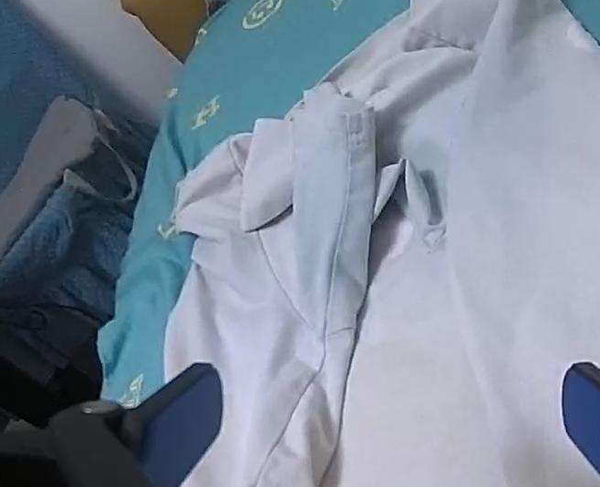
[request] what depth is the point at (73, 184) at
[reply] approx. 1010 mm
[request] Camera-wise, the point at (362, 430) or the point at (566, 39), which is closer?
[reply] the point at (362, 430)
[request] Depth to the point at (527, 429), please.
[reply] approx. 227 mm
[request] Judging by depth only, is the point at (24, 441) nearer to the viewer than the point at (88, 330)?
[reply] yes
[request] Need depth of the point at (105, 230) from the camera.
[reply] approx. 1046 mm
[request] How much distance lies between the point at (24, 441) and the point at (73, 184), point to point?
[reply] approx. 979 mm
